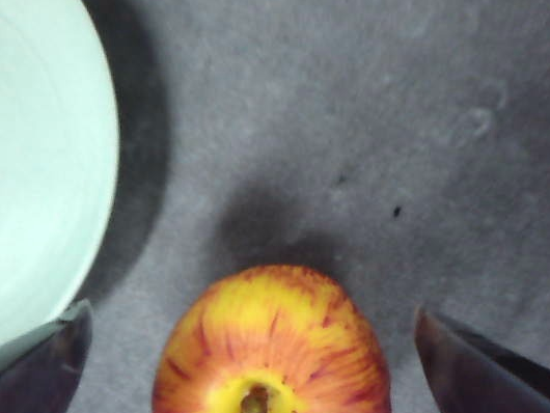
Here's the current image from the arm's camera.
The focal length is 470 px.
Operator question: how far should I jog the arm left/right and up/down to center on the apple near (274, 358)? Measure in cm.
To line the gripper up with the apple near (274, 358), it should move 0.5 cm right and 0.2 cm down.
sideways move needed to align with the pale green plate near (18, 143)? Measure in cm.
The left-right offset of the pale green plate near (18, 143) with respect to the end effector is 9.4 cm left.
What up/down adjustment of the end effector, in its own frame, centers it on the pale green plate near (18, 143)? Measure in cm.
The up/down offset of the pale green plate near (18, 143) from the tool axis, in gripper coordinates, is 3.6 cm up.
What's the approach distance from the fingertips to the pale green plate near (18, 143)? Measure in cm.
Along the gripper's pointing direction, the pale green plate near (18, 143) lies ahead of the fingertips by 7.1 cm.
